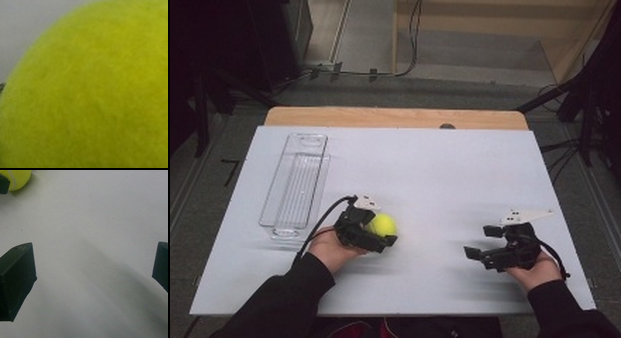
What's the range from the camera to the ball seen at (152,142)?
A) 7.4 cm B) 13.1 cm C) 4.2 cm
C) 4.2 cm
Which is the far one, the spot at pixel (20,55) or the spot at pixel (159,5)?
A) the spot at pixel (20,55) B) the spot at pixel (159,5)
A) the spot at pixel (20,55)
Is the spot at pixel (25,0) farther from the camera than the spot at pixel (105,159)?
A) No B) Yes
B) Yes
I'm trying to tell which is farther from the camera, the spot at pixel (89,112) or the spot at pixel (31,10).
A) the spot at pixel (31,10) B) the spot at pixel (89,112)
A) the spot at pixel (31,10)
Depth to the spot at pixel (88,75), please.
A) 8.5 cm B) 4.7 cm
B) 4.7 cm
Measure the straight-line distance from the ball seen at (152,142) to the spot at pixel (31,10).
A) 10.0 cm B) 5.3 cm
A) 10.0 cm
